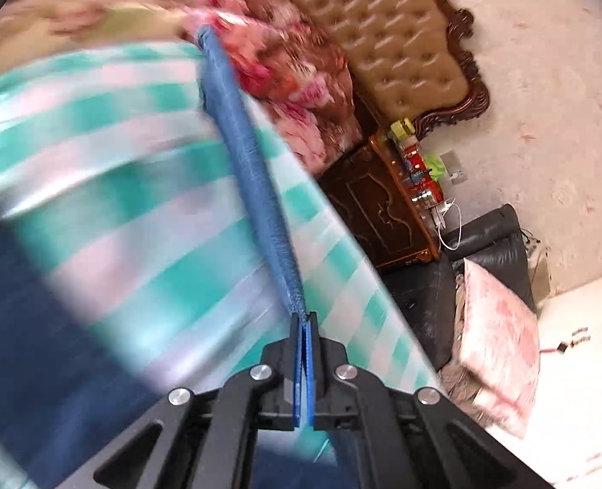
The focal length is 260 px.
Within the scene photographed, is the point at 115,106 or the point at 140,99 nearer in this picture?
the point at 115,106

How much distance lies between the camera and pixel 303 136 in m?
0.738

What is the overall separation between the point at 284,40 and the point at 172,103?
0.557 meters

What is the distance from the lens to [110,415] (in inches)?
4.97

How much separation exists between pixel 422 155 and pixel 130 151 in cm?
122.2

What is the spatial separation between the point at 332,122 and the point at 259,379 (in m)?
0.980

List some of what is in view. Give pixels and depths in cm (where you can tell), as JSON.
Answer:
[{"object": "checked cloth", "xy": [115, 181], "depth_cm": 20.1}, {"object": "dark wooden nightstand", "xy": [388, 215], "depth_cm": 99.7}, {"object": "pants", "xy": [247, 155]}]

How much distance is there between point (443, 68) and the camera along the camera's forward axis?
861 mm

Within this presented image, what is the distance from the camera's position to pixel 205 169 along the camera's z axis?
0.292 metres

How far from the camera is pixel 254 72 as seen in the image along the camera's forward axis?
505 millimetres

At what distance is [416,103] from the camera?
1.014 meters

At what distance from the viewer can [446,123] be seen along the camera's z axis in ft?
3.367

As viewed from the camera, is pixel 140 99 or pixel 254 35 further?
pixel 254 35

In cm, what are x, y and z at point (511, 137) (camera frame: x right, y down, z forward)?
(105.8, -55.8, 92.3)

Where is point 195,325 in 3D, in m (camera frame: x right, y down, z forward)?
(-0.097, 0.073, 0.219)

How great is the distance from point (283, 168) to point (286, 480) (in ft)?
1.389

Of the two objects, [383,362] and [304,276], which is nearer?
[304,276]

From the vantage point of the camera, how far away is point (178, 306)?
21.4 centimetres
